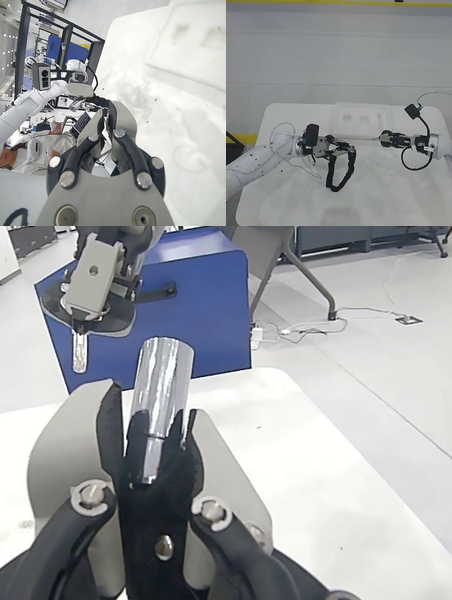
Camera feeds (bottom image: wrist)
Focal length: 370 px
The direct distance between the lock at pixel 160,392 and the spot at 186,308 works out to 605 mm.
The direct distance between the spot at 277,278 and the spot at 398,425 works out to 2591 mm.
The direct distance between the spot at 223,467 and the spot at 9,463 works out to 536 mm.
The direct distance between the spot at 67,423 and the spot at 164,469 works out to 33 mm.
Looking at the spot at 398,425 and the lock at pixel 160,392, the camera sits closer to the lock at pixel 160,392.
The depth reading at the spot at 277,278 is 3826 mm.
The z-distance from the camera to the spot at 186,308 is 698 mm.
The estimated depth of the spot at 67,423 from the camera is 101 mm.
